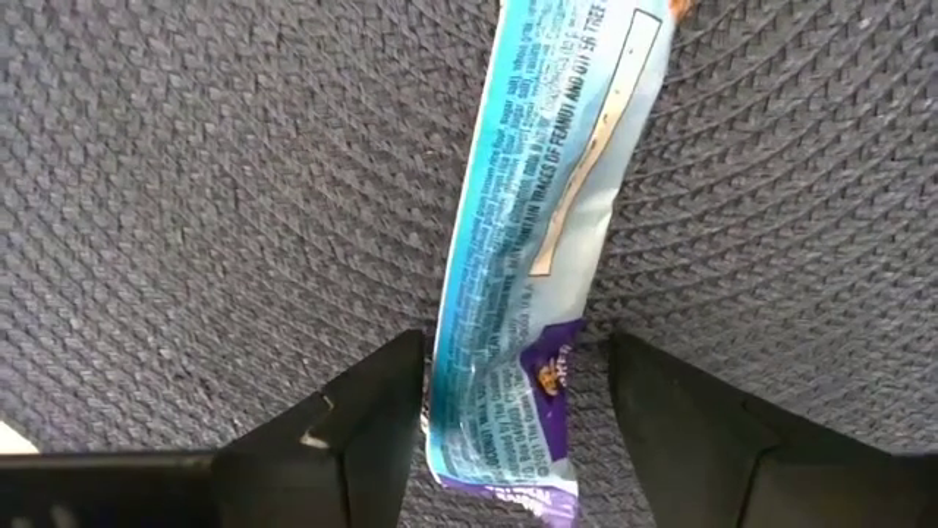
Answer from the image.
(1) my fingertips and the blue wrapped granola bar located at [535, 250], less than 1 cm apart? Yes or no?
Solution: no
